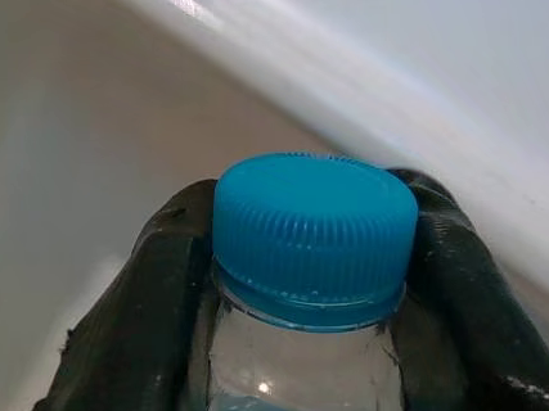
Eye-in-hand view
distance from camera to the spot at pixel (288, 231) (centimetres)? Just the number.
6.7
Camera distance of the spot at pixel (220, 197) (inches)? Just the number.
3.0
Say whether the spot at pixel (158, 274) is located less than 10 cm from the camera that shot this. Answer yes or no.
yes
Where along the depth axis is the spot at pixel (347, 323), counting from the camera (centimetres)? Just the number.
7.3
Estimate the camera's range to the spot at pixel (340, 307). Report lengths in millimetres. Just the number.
70
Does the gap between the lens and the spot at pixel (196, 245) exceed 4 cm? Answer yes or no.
yes
